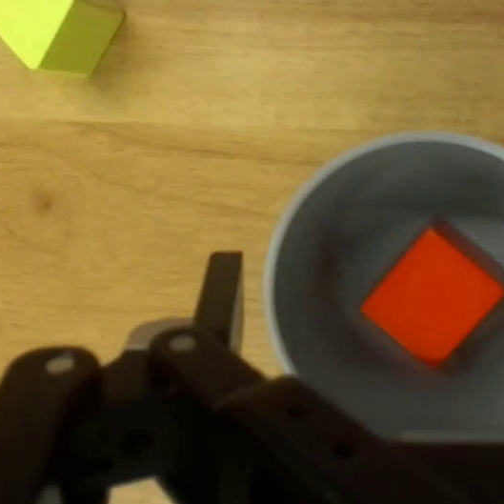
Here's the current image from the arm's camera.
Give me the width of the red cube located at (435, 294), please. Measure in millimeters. 29
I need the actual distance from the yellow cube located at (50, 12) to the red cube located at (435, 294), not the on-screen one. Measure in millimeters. 149
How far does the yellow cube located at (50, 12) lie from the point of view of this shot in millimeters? 223
